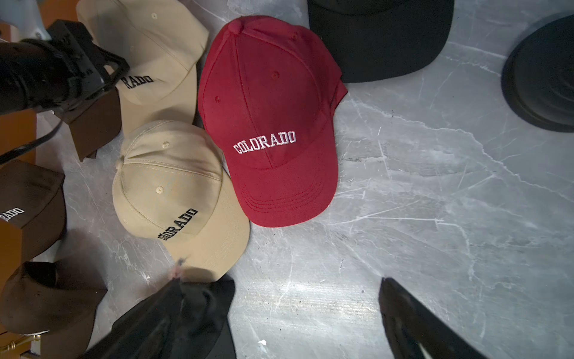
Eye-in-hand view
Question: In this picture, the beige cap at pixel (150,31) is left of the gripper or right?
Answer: left

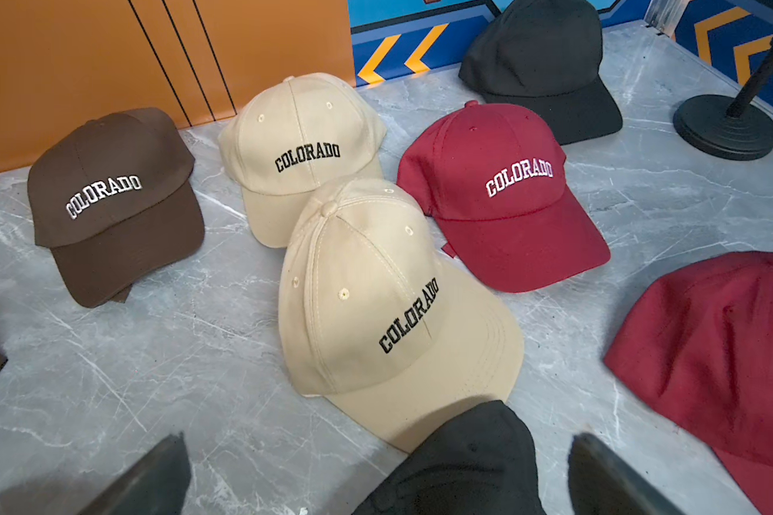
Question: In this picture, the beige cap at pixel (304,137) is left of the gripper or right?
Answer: left

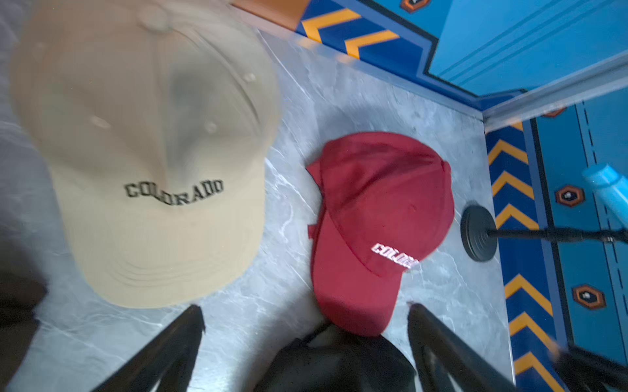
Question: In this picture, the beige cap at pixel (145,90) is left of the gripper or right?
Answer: left

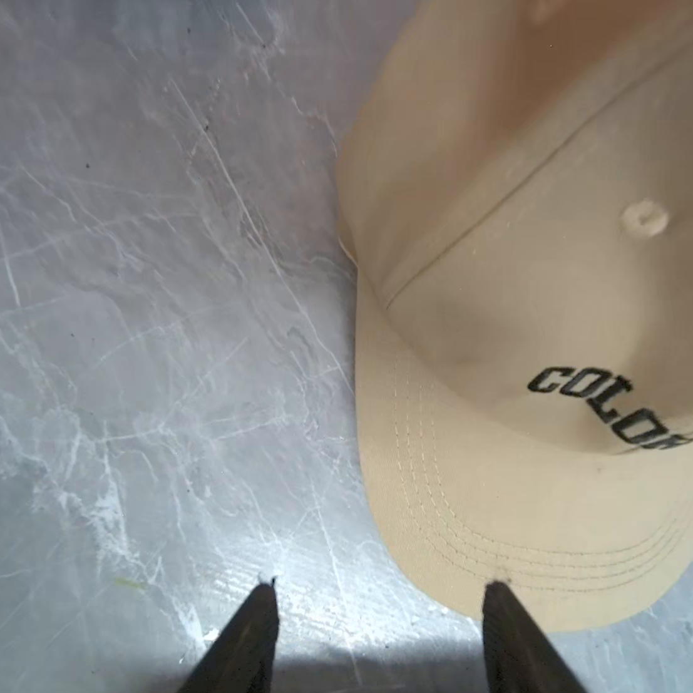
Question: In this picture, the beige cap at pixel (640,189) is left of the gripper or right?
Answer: right

